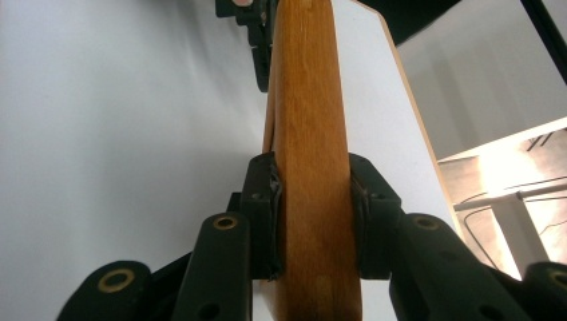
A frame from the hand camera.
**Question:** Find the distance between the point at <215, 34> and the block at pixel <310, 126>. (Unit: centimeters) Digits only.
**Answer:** 23.4

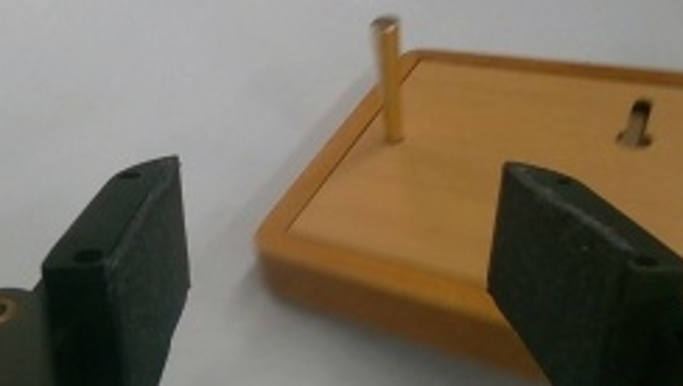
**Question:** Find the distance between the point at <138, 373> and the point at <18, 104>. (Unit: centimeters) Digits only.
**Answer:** 15.0

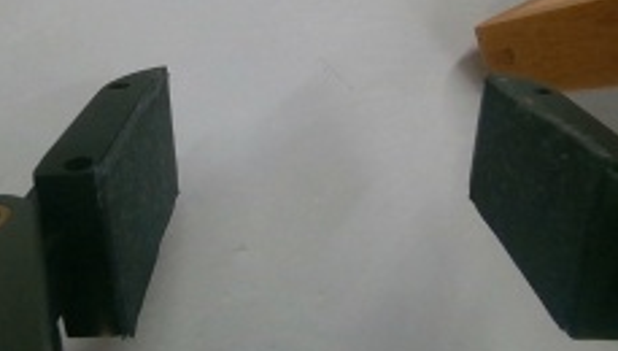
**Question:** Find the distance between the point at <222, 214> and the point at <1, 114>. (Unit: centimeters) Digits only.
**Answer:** 4.9

